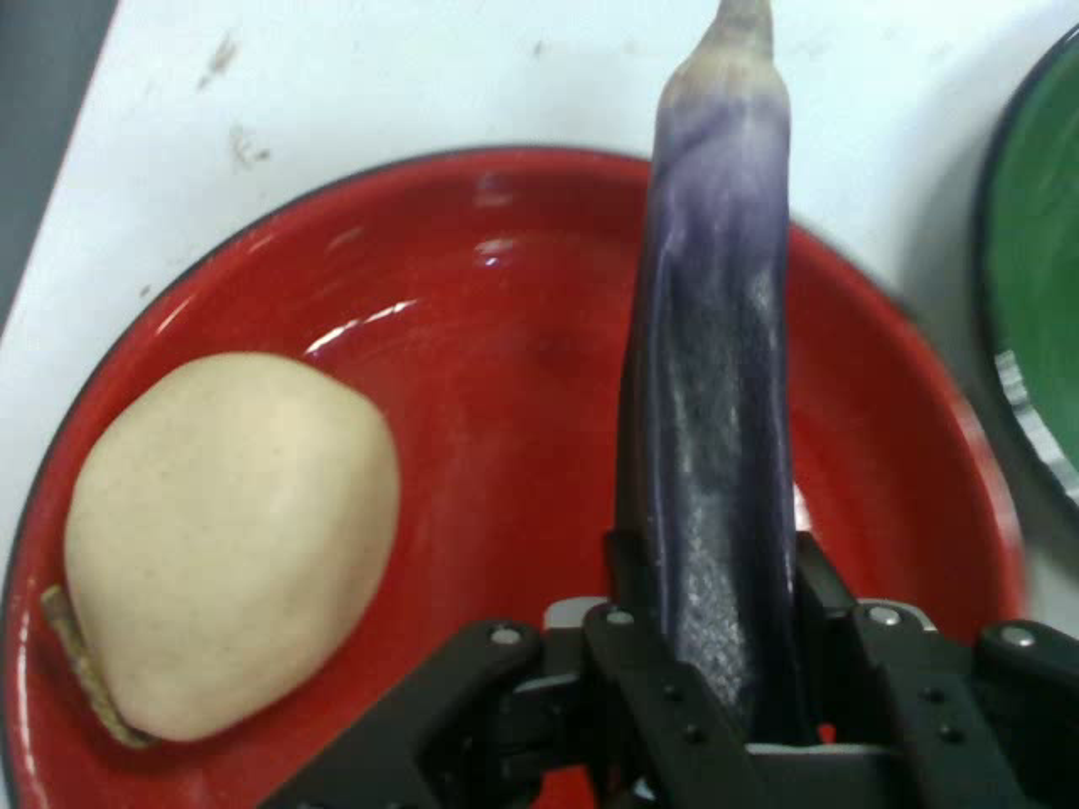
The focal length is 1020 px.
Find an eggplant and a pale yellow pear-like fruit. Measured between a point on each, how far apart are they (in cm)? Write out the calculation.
Eggplant: at (705, 496), depth ≈ 16.4 cm
Pale yellow pear-like fruit: at (233, 513), depth ≈ 22.8 cm
Offset across the image ≈ 9.5 cm
Depth offset = 22.8 - 16.4 = 6.4 cm
Distance = √(offset across the image² + depth offset²) = √(9.5² + 6.4²) = 11.5 cm
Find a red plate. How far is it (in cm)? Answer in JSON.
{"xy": [456, 285], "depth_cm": 30.7}
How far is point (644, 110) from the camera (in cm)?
33.2
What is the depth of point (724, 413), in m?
0.17
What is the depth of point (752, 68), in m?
0.18
